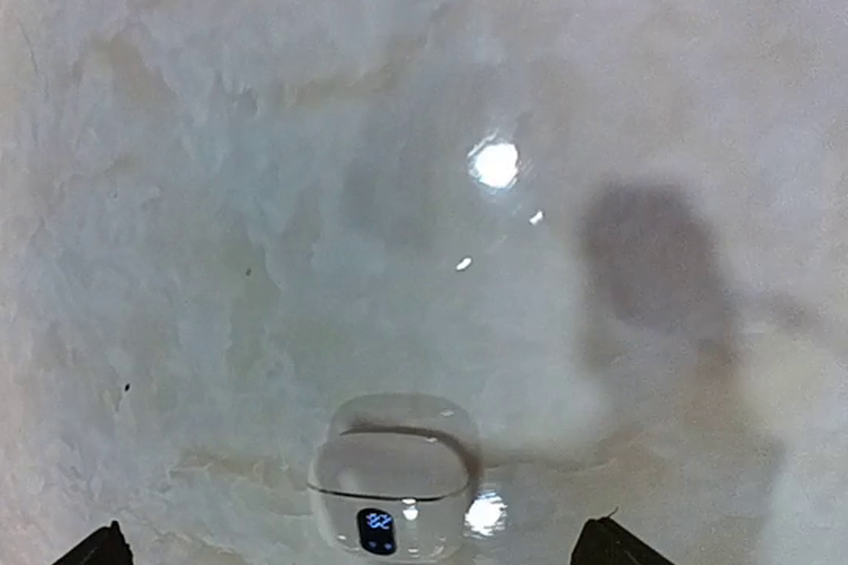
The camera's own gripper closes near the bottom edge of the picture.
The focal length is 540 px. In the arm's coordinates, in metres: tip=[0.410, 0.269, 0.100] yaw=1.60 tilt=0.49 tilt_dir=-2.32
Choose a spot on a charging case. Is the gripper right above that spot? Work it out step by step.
Charging case: at (388, 492)
Spot straight below the gripper: (442, 424)
Offset right in the picture ≈ -0.011 m
Offset up in the picture ≈ -0.016 m
Picture right, in the arm's axes = (cos(yaw), sin(yaw)) = (cos(1.60), sin(1.60)) = (-0.029, 1.000)
Picture up, in the arm's axes = (-sin(yaw), cos(yaw)) = (-1.000, -0.029)
Move = offset right × picture right + offset up × picture up = -0.011 × (-0.029, 1.000) + (-0.016) × (-1.000, -0.029) = (0.016, -0.011) m
New position = tip + move = (0.410, 0.269) + (0.016, -0.011) = (0.426, 0.258) m
Distance to move = √(0.016² + (-0.011)²) = 0.019 m
Lined up (within 0.02 m)? 0.019 < 0.02, so yes
